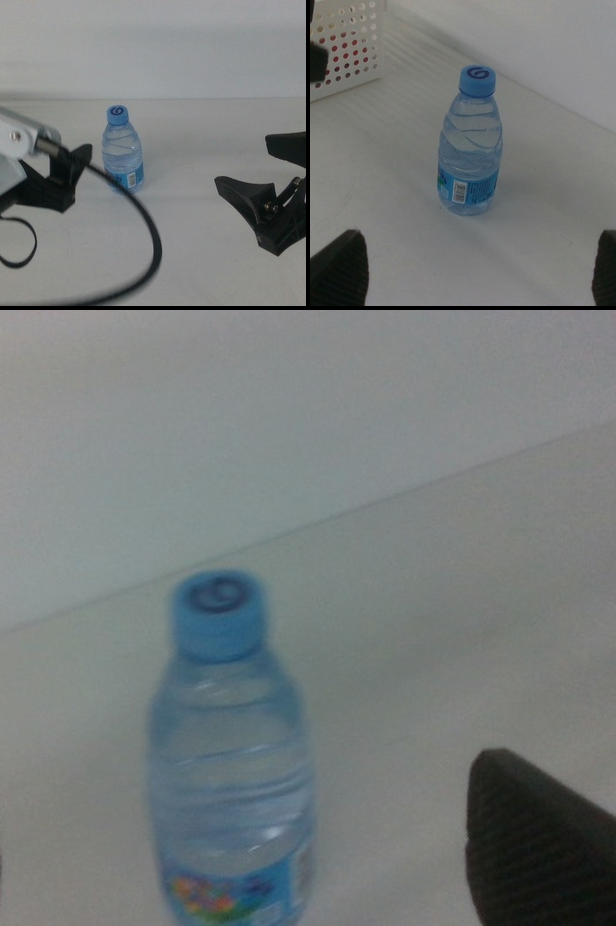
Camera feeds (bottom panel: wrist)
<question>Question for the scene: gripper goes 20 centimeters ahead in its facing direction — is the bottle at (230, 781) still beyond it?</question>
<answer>No.</answer>
